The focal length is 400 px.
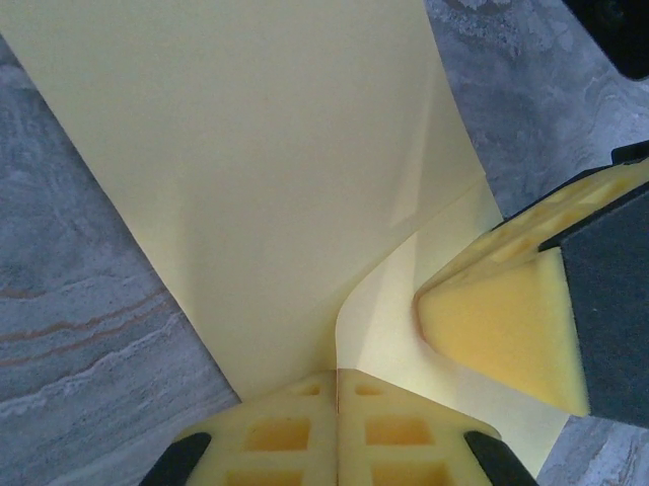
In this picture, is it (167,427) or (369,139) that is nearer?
(167,427)

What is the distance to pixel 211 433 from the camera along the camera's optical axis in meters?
0.06

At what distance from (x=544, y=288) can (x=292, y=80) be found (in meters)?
0.07

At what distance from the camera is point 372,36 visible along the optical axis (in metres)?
0.11

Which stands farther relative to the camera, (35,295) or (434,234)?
(434,234)

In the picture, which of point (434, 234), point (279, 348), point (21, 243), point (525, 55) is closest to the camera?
point (21, 243)

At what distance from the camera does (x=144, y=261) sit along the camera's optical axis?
0.251ft

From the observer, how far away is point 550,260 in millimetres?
77

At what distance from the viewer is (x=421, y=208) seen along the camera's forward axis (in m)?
0.11

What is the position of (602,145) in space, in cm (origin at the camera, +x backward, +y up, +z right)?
(-16.9, 4.2, 11.7)

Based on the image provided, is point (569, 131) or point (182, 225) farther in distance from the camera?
point (569, 131)

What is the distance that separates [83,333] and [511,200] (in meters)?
0.13

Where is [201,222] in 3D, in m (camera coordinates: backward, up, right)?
(-0.082, 0.004, -0.027)

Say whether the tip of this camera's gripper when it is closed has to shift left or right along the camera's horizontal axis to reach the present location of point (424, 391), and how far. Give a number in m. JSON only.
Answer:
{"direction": "right", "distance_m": 0.025}

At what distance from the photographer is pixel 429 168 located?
0.12 meters

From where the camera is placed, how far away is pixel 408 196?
111mm

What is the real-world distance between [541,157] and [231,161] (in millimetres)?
116

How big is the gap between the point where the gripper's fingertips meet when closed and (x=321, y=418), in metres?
0.03

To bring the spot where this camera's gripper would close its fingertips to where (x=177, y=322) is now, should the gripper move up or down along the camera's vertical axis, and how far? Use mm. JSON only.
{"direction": "up", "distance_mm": 19}

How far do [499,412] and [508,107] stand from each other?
0.334 feet

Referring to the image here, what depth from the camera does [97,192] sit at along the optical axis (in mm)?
73

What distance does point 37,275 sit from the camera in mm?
68

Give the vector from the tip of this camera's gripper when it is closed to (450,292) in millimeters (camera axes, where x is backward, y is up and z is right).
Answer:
(-3, 23, 28)

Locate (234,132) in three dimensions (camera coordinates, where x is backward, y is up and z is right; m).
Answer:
(-0.087, 0.024, -0.021)

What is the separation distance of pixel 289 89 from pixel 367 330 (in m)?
0.06

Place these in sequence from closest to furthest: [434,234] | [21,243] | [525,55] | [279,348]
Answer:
[21,243], [279,348], [434,234], [525,55]
